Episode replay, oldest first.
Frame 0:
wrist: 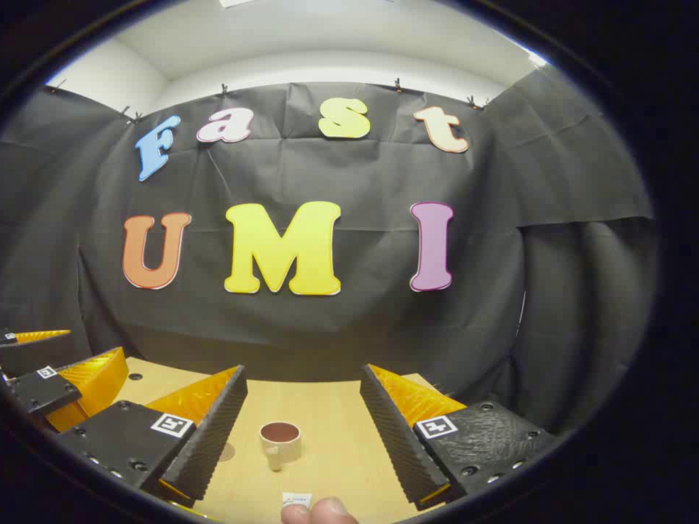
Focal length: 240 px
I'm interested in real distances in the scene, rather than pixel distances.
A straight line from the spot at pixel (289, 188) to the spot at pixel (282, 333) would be five hundred ten millimetres long.
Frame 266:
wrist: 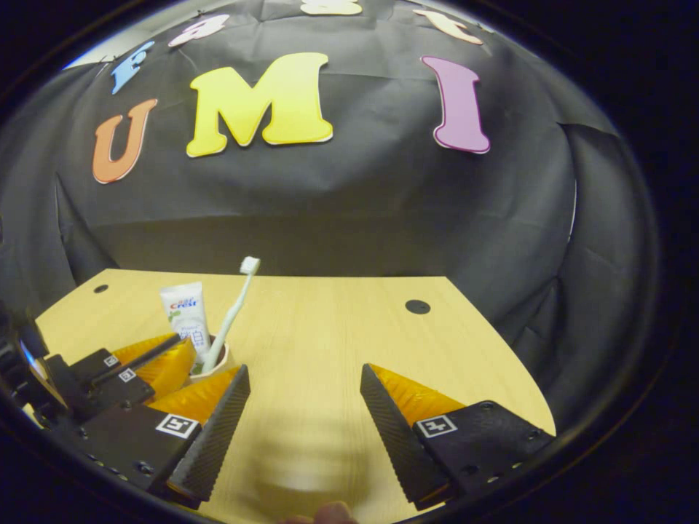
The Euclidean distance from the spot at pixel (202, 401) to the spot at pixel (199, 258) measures five hundred fifty-five millimetres.
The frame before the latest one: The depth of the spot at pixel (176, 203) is six hundred thirteen millimetres.
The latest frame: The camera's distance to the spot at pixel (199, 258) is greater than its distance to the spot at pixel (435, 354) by one hundred ninety millimetres.
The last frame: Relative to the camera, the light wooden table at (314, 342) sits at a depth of three hundred fifty millimetres.
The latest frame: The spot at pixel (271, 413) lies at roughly two hundred ten millimetres from the camera.
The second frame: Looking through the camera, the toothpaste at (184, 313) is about one hundred ninety-seven millimetres away.
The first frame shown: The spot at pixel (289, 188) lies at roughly six hundred eighty-two millimetres from the camera.
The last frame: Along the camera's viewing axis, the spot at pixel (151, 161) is three hundred ninety-one millimetres out.
